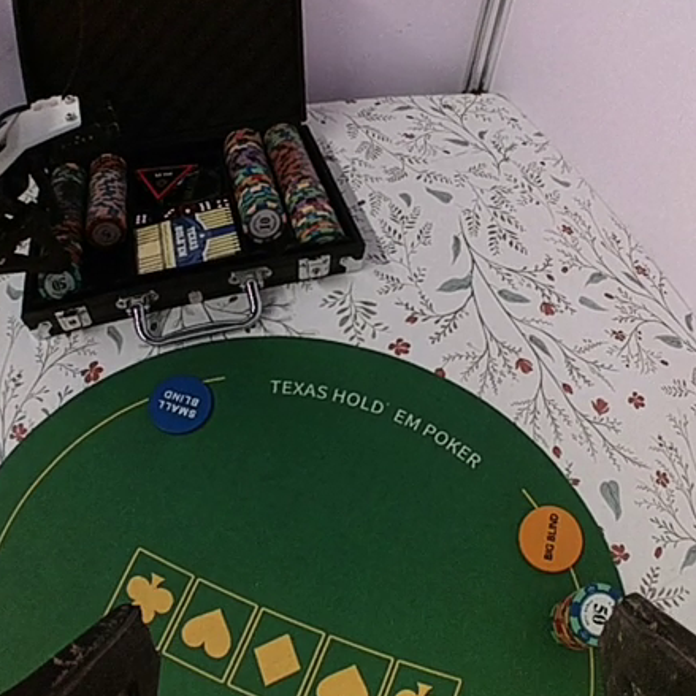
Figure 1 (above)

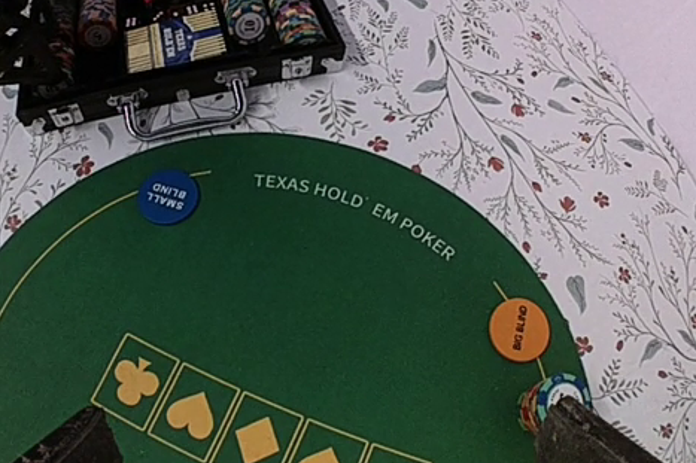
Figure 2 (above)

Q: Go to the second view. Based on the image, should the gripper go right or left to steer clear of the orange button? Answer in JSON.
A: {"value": "left"}
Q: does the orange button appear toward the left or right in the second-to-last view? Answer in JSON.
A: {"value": "right"}
